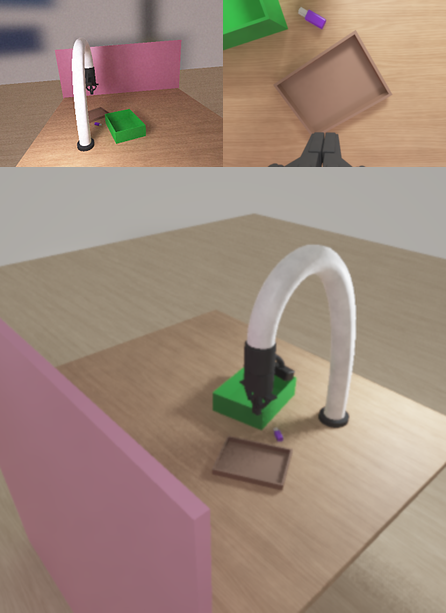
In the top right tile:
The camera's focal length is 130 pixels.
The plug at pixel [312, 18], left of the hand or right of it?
left
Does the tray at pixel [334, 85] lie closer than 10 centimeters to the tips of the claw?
No.
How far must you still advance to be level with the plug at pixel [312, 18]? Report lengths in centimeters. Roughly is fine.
15
